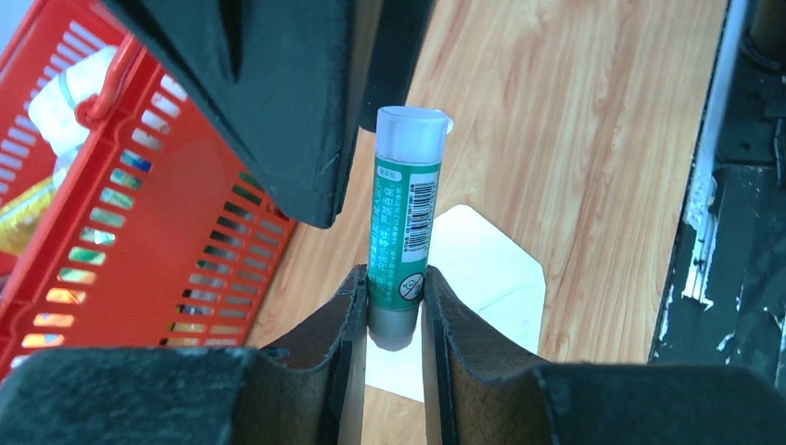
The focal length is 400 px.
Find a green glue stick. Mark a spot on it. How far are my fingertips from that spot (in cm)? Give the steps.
Where the fingertips would meet: pixel (396, 273), depth ≈ 14.9 cm
Green glue stick: pixel (413, 129), depth ≈ 10.5 cm
Forward = object depth - fingertip depth = 10.5 - 14.9 = -4.4 cm
Right of the fingertips ≈ 0.5 cm
Down from the fingertips ≈ -4.3 cm
Straight-line distance = √(forward² + right² + down²) = √((-4.4)² + 0.5² + (-4.3)²) = 6.2 cm
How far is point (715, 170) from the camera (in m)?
0.293
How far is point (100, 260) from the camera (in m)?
0.304
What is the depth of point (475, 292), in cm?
35.0
